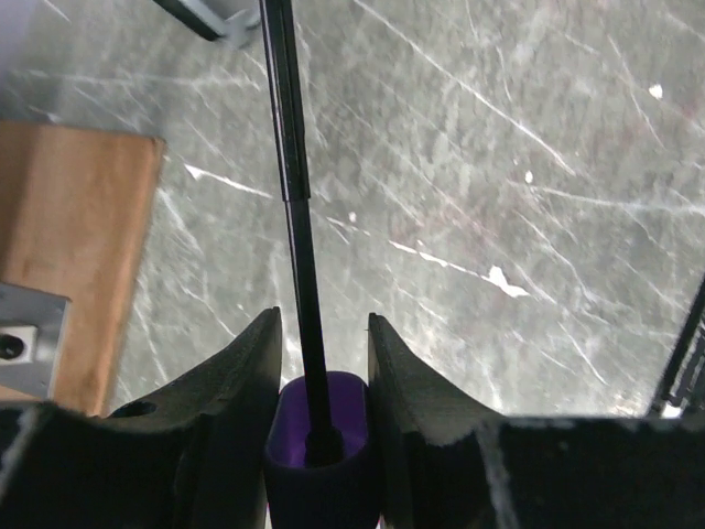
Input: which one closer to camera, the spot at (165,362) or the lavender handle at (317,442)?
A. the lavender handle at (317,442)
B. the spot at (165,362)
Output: A
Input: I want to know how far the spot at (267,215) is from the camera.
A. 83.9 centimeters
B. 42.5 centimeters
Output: B
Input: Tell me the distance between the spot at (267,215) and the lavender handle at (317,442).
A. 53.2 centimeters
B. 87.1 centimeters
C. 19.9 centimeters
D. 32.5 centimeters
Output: D
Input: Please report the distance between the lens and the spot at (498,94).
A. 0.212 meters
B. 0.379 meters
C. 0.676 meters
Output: B
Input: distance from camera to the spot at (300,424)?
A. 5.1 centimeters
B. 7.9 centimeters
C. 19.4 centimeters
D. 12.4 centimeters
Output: D
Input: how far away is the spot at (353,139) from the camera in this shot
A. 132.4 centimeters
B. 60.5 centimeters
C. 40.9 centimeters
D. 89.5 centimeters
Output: C
